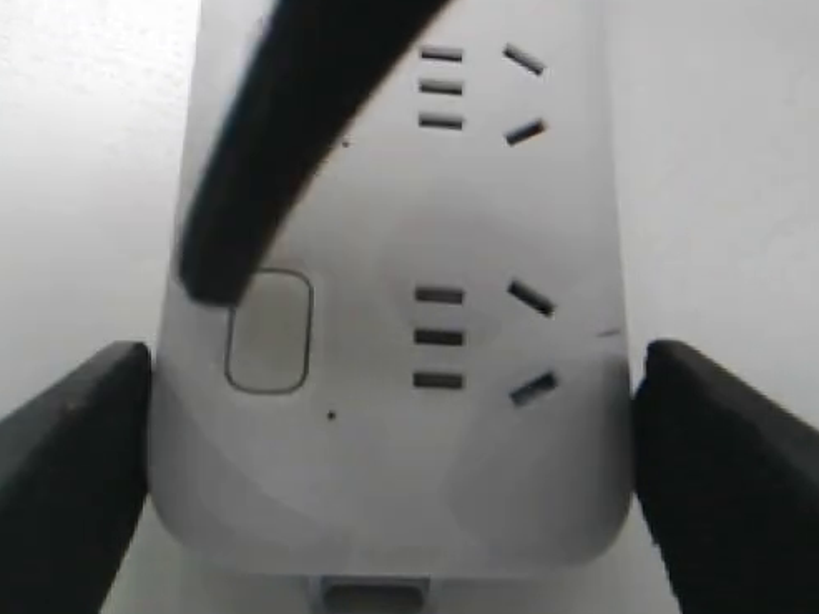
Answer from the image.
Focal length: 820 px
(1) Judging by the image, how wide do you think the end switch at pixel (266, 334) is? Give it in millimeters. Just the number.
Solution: 11
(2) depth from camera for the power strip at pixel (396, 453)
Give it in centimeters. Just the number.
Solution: 11.1
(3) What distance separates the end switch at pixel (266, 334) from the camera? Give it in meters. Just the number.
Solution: 0.114
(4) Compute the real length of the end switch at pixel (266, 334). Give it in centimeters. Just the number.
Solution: 1.7
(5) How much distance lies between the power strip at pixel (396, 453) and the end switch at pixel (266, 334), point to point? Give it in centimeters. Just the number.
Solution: 2.4
